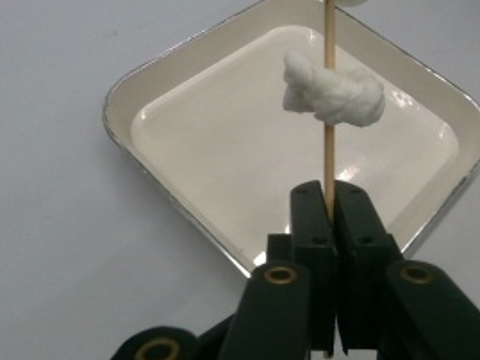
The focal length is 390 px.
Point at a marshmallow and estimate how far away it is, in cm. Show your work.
Location: (339, 95)
Edges: (325, 119), (336, 72)
Size in the image = √((336 - 325)² + (119 - 72)²) = 48 px
Actual size ≈ 1.1 cm
Depth = focal length × actual size / size in the image = 390 × 1.1 / 48 = 8.9 cm
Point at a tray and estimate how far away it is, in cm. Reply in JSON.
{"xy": [198, 122], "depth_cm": 19.8}
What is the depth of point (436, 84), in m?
0.211
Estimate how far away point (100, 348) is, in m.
0.144
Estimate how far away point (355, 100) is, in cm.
8.7
